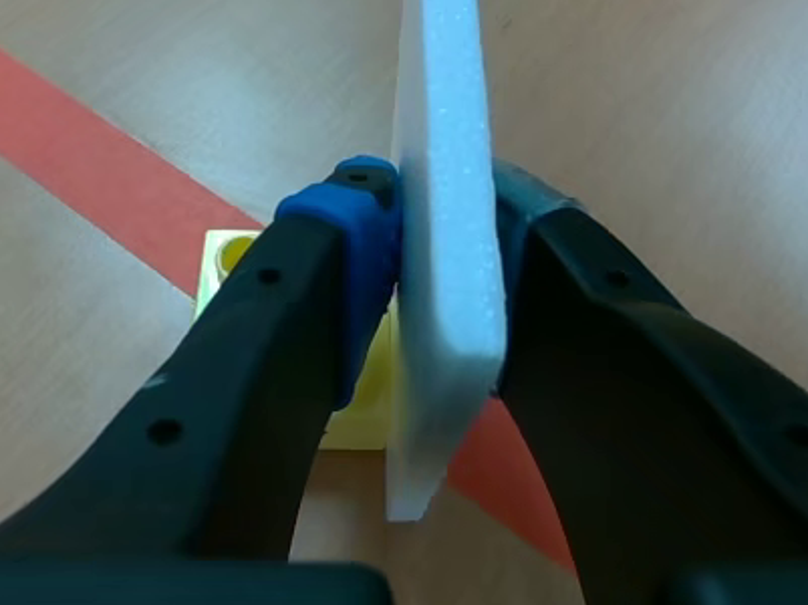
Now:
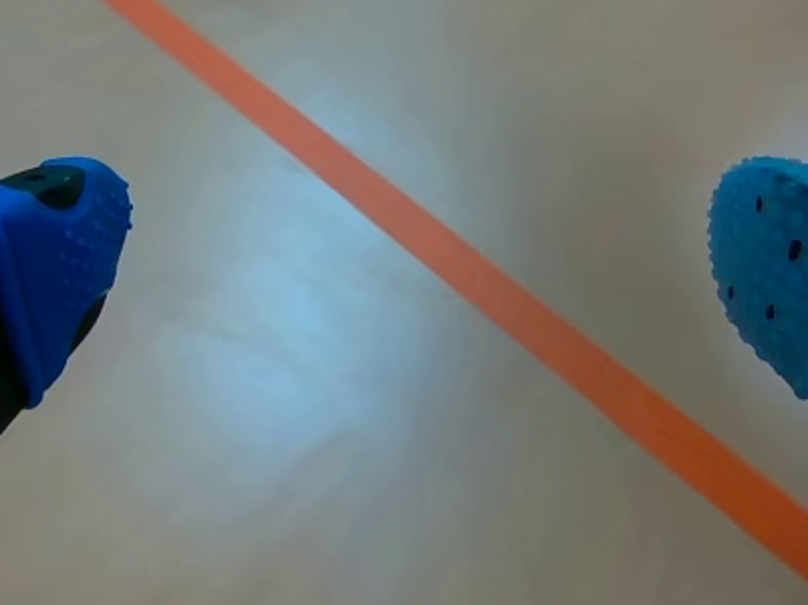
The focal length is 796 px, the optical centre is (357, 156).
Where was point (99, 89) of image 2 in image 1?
out of view
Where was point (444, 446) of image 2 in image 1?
out of view
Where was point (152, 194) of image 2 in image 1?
out of view
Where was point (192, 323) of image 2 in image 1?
out of view
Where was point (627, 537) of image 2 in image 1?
out of view
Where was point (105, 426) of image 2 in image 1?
out of view
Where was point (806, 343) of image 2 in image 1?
on the gripper
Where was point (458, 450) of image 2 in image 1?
out of view
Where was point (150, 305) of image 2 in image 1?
out of view
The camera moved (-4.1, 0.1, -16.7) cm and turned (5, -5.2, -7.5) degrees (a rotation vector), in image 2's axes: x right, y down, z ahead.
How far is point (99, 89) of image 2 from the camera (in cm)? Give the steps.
Match in image 1: out of view, so can't triangulate
Depth by eye ≈ 36.1 cm
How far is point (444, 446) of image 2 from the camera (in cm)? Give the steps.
Match in image 1: out of view, so can't triangulate
Depth by eye ≈ 26.3 cm
